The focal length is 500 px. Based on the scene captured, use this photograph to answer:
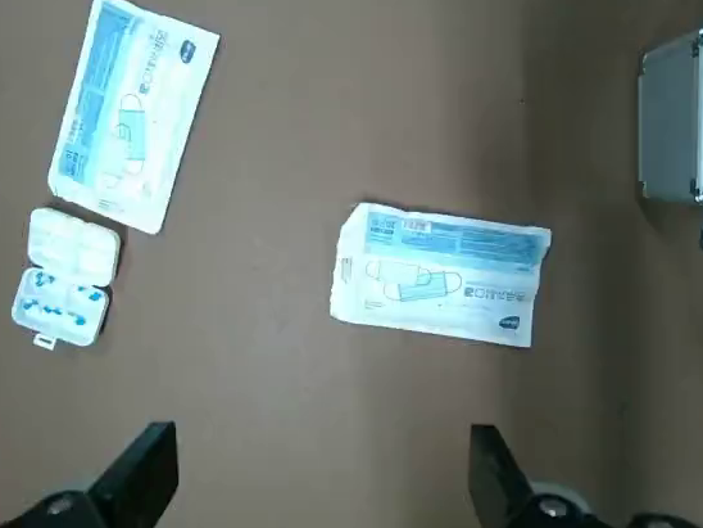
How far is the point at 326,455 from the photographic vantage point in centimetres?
64.5

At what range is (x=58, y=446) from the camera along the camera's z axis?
0.668m

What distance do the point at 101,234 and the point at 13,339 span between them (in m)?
0.200

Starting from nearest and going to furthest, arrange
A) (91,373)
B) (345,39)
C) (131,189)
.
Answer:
(345,39) → (131,189) → (91,373)

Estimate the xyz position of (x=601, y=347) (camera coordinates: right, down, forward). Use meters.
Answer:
(0.303, 0.101, 0.599)

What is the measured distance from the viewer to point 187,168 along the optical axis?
0.595 m

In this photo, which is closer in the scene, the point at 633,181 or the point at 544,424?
the point at 633,181

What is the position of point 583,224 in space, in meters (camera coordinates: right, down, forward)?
(0.269, -0.046, 0.576)

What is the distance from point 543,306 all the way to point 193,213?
0.436 m

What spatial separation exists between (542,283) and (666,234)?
15.1cm

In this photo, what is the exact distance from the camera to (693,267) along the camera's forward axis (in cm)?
57.7

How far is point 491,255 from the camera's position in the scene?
578mm

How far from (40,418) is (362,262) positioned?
1.594 ft

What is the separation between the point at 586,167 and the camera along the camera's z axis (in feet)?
1.857

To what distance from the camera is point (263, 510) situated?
66.5 cm

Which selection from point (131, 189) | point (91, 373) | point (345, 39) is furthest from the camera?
point (91, 373)

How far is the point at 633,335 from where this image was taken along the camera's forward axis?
59.4 cm

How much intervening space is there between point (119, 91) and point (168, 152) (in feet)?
0.282

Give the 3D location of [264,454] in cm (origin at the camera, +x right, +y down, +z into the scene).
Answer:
(-11.4, 25.0, 65.1)

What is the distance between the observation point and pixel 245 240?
60.5 cm

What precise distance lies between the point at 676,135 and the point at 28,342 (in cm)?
78.7

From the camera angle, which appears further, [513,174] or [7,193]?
[7,193]

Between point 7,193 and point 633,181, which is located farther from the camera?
point 7,193
